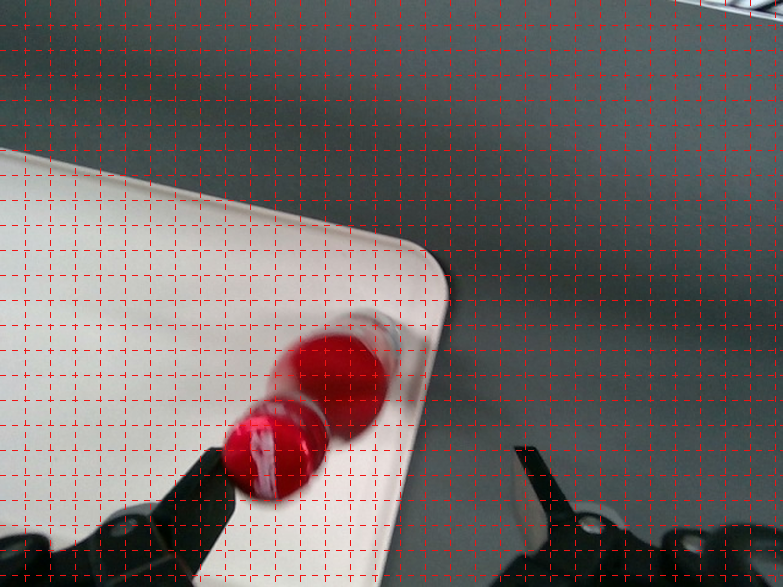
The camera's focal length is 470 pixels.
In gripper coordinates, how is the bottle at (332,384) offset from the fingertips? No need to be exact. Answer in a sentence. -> Measured from the fingertips in the gripper frame, the bottle at (332,384) lies 16 millimeters left, 14 millimeters up and 30 millimeters forward.
